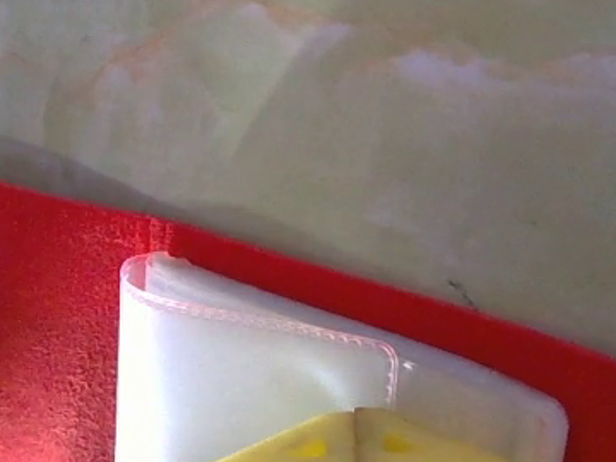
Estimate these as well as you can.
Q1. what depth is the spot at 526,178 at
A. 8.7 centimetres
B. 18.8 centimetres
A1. A.

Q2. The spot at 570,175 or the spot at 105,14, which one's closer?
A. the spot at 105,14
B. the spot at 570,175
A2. B.

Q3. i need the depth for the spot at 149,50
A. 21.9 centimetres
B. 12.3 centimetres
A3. B.

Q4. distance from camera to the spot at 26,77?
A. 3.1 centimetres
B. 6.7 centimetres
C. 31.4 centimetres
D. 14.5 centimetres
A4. D.

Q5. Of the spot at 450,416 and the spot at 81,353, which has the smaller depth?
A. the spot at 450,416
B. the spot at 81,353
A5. A.

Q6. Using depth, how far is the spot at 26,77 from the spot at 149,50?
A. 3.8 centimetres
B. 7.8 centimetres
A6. A.

